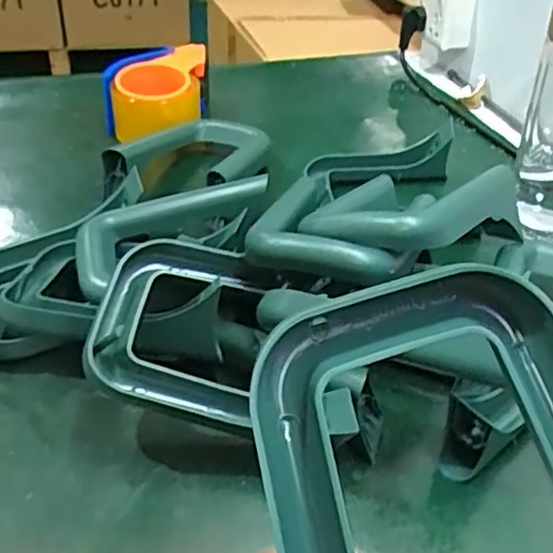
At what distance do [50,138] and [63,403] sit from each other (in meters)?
0.394

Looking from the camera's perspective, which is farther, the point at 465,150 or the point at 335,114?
the point at 335,114

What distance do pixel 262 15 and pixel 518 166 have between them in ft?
2.205

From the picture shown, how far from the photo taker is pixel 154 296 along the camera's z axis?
435 mm

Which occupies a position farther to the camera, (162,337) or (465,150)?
(465,150)

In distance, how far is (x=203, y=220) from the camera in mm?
545

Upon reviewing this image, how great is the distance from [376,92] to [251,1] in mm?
409

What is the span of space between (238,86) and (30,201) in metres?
0.333

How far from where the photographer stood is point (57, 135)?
2.413 ft

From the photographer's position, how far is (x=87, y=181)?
0.683m

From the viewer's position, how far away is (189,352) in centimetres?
43.3

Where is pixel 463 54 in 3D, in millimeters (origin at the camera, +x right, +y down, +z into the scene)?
(257, -305, 855)

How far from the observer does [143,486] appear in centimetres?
39.4

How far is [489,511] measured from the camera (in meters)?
0.382

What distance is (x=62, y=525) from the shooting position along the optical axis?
375 millimetres

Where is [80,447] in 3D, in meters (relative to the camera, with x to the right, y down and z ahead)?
(-0.117, 0.101, 0.411)

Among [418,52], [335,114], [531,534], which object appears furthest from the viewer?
[418,52]

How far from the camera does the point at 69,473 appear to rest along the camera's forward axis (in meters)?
0.400

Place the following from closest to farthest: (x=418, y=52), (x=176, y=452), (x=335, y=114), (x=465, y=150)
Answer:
1. (x=176, y=452)
2. (x=465, y=150)
3. (x=335, y=114)
4. (x=418, y=52)

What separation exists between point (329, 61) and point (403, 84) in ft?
0.393

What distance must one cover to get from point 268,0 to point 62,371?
2.918 feet

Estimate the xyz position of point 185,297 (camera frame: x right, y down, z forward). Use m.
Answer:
(-0.060, 0.013, 0.438)

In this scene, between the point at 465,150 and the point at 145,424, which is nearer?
the point at 145,424
